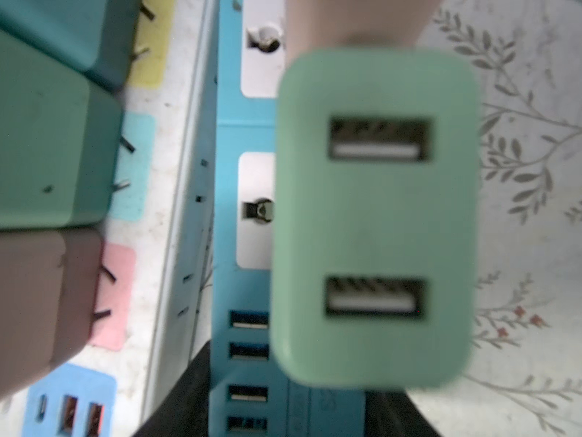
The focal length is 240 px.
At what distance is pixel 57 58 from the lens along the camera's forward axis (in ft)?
0.21

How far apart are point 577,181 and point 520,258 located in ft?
0.12

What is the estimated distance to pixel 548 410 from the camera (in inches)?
3.95

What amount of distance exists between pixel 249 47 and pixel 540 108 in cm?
11.5

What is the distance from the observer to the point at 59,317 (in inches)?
2.90

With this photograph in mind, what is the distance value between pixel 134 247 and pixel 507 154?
5.73 inches

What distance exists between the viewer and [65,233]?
0.07 meters

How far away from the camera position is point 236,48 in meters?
0.07

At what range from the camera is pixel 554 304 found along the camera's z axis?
3.91 inches

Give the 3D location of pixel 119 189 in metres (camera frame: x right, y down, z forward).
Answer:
(-0.059, -0.009, 0.083)

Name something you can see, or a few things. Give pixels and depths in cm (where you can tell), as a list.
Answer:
- teal power strip (246, 125): 6.8 cm
- green plug (374, 219)

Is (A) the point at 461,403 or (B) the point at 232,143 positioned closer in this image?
(B) the point at 232,143

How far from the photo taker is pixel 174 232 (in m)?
0.08

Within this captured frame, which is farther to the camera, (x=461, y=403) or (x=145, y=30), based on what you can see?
(x=461, y=403)

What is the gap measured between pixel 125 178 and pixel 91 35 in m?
0.04

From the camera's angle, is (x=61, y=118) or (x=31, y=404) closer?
(x=61, y=118)

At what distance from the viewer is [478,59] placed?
0.10 metres

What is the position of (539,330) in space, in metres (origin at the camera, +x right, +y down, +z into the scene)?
(0.099, 0.042, 0.100)
